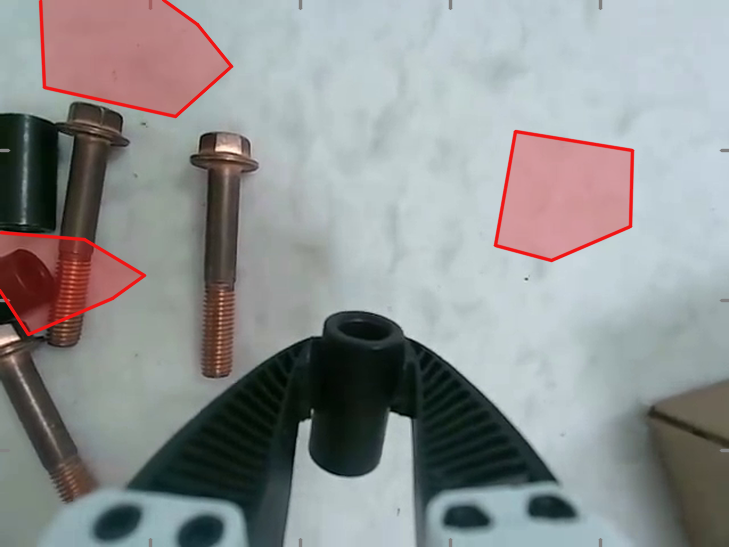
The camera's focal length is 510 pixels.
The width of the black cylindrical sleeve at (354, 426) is 1.9 cm.
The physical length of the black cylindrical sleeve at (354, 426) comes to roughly 4.0 cm.
